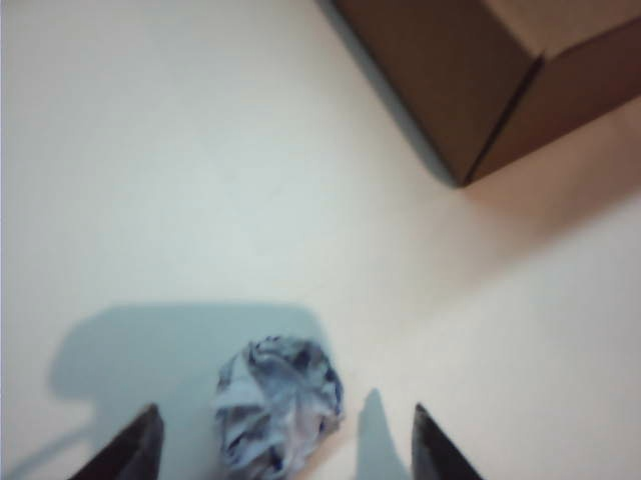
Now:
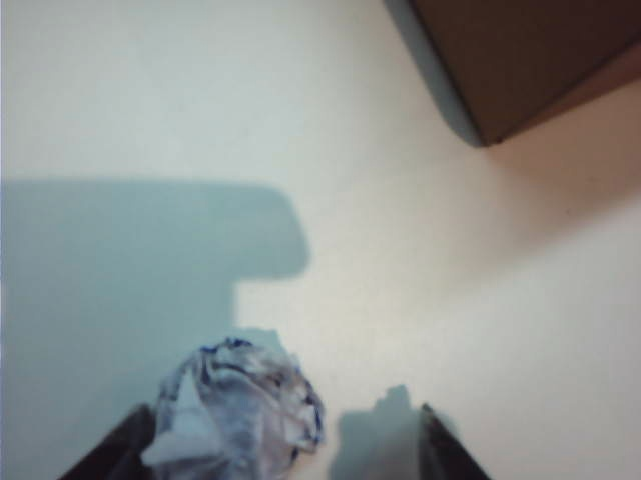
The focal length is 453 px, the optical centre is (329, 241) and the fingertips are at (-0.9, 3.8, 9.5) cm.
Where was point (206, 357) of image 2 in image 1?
[252, 346]
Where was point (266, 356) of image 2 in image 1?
[296, 340]
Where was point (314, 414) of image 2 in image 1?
[334, 388]
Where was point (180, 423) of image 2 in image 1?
[234, 386]
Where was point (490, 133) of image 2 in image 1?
[460, 175]
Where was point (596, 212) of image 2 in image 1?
[557, 233]
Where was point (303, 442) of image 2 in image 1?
[327, 411]
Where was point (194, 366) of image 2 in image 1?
[243, 352]
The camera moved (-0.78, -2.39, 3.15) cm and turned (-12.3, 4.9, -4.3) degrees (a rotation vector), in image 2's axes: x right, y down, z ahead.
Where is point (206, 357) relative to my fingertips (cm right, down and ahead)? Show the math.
Match in image 1: (252, 346)
Lens distortion: small
With the camera's turn undone = (252, 346) rotated by (12.3, -4.9, 4.3) degrees = (210, 241)
Parallax in y = 241 − 357 = -116 px
Pixels from centre = 241 − 241 = 0 px
Depth = (focal length × move down − pixels from centre × move ahead) ÷ parallax = (453 × (-2.39) − 0 × 3.15) ÷ (-116) = (-1082.67 − 0) ÷ (-116) = -1082.67 ÷ (-116) = 9.3 cm
Right of the camera = (x − centre x) × depth ÷ focal length = (206 − 329) × 9.3 ÷ 453 = -2.5 cm
Down from the camera = (y − centre y) × depth ÷ focal length = (357 − 241) × 9.3 ÷ 453 = 2.4 cm
From the fingertips = (right, down, depth) − fingertips = (-2.5, 2.4, 9.3) − (-0.9, 3.8, 9.5) = (-1.6, -1.4, -0.2) cm
Between the fingers? maybe
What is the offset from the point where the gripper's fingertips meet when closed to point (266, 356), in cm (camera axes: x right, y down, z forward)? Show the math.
Match in image 1: (296, 340)
Lens distortion: small
With the camera's turn undone = (296, 340) rotated by (12.3, -4.9, 4.3) degrees = (254, 238)
Parallax in y = 238 − 356 = -118 px
Pixels from centre = 238 − 241 = -3 px
Depth = (focal length × move down − pixels from centre × move ahead) ÷ parallax = (453 × (-2.39) − (-3) × 3.15) ÷ (-118) = (-1082.67 − (-9.45)) ÷ (-118) = -1073.22 ÷ (-118) = 9.1 cm
Right of the camera = (x − centre x) × depth ÷ focal length = (266 − 329) × 9.1 ÷ 453 = -1.3 cm
Down from the camera = (y − centre y) × depth ÷ focal length = (356 − 241) × 9.1 ÷ 453 = 2.3 cm
From the fingertips = (right, down, depth) − fingertips = (-1.3, 2.3, 9.1) − (-0.9, 3.8, 9.5) = (-0.4, -1.5, -0.4) cm
Between the fingers? maybe
